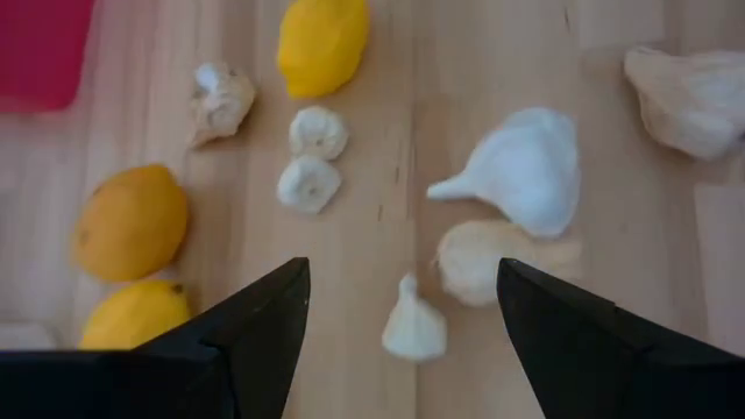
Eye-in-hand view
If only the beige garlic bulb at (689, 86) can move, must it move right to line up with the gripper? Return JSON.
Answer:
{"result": false}
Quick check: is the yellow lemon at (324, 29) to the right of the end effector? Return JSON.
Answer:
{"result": false}
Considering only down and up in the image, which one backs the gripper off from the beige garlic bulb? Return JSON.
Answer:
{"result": "down"}
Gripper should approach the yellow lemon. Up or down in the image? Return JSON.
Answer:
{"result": "up"}
